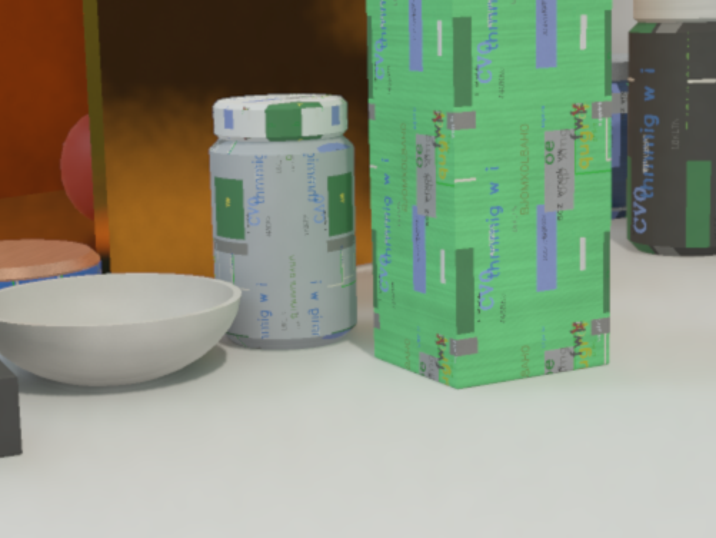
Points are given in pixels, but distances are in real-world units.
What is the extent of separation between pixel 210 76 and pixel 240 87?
20 millimetres

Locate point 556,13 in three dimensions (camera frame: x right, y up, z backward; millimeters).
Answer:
(73, 93, -597)

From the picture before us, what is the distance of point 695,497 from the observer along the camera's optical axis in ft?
1.554

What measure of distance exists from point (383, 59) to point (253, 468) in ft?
0.611

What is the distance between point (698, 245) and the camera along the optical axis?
2.814 feet

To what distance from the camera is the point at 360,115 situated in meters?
0.843

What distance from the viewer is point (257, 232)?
0.658 m

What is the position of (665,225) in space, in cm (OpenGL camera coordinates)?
(16.2, 2.3, -86.0)

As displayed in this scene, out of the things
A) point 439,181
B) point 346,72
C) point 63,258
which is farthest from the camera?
point 346,72

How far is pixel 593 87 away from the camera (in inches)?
24.04

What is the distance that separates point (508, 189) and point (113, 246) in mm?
216

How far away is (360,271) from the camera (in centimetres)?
84.7

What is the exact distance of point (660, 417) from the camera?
55.9cm

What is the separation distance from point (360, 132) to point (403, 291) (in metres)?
0.233

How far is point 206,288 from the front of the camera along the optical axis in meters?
0.668

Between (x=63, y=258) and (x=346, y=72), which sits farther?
(x=346, y=72)
